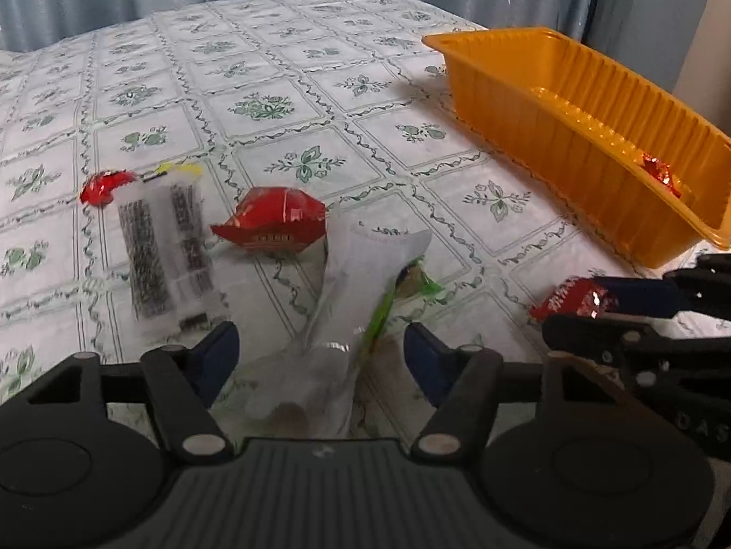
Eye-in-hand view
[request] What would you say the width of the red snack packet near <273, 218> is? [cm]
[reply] Approximately 3.1 cm.
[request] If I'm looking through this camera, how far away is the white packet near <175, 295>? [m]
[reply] Approximately 0.172 m.
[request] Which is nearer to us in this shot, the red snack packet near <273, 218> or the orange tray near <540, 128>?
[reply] The red snack packet.
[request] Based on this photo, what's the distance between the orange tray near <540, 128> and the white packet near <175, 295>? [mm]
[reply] Approximately 241 mm.
